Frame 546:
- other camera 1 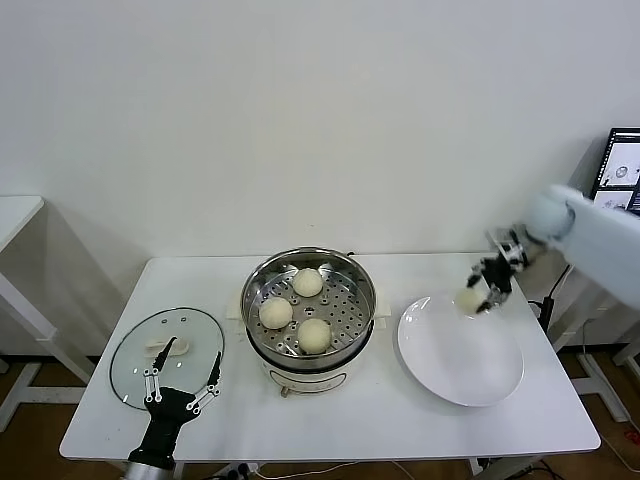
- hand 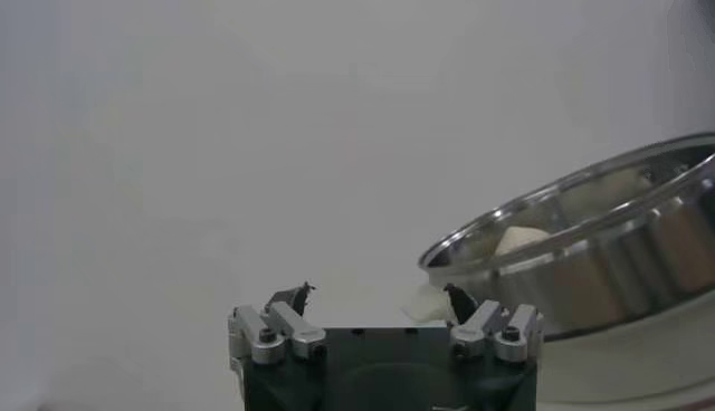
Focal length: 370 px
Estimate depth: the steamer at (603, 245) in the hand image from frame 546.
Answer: 10.0 in
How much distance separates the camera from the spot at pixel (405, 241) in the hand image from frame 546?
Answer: 26.6 in
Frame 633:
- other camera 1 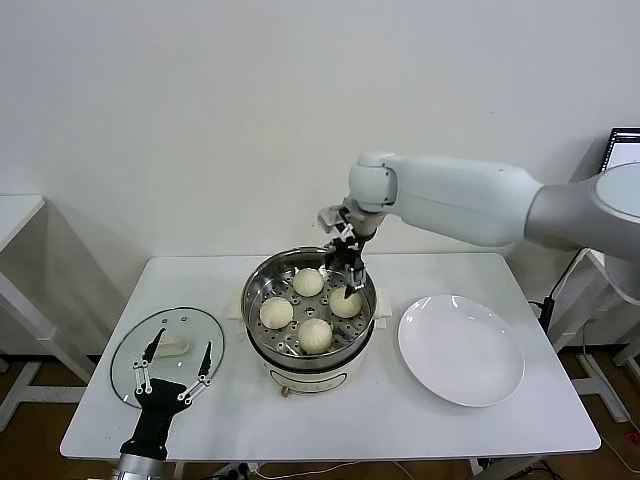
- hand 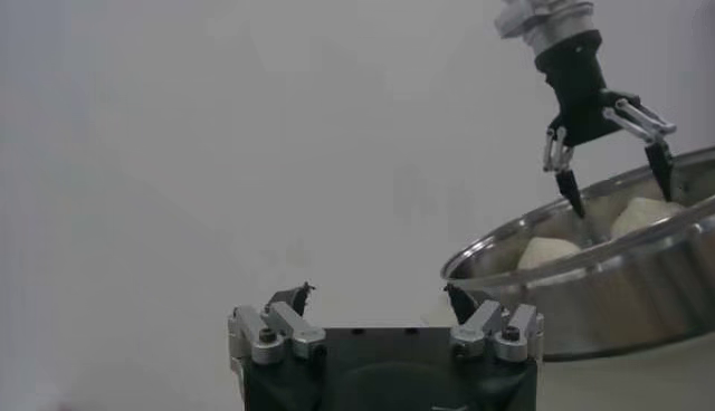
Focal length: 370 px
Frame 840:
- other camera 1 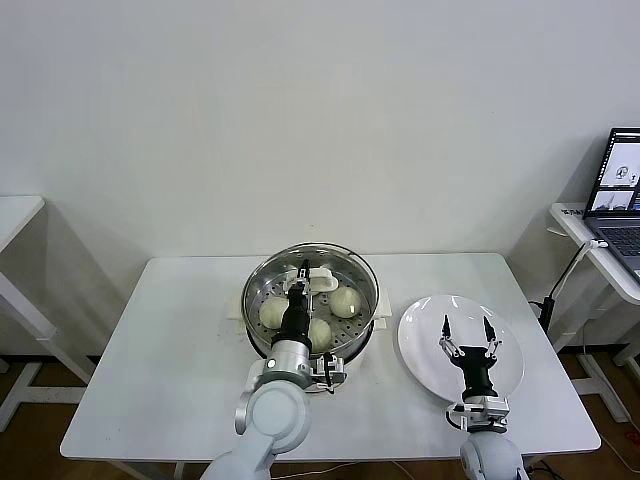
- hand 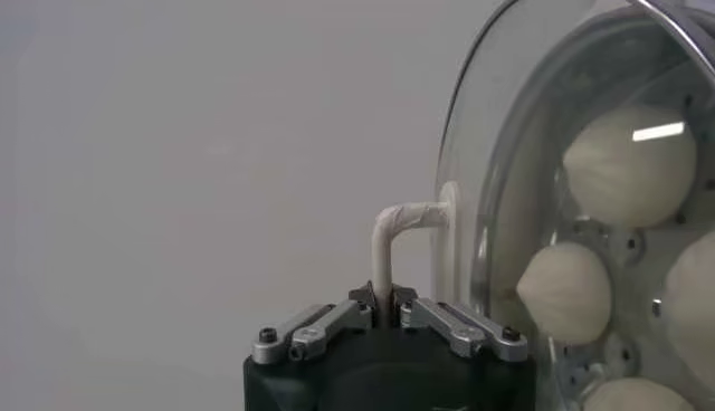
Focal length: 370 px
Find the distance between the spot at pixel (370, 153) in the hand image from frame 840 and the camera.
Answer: 21.0 in
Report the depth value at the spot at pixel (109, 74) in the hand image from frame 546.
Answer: 24.0 in
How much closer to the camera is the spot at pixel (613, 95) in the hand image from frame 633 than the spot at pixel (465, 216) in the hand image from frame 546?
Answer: 13.0 in
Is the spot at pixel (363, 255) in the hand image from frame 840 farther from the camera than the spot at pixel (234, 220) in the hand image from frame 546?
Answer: No
